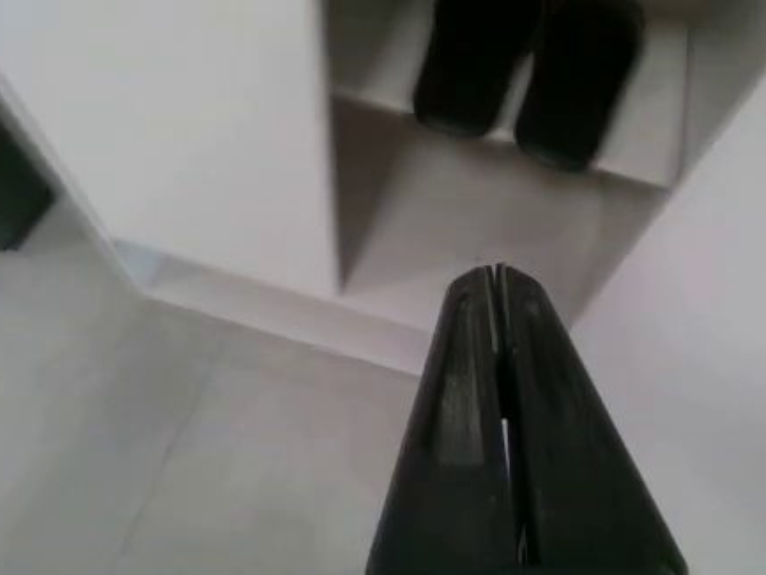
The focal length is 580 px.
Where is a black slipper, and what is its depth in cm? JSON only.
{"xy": [482, 27], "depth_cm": 57.3}
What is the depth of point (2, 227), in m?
0.764
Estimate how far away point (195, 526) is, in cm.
75.9
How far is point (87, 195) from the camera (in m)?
0.633
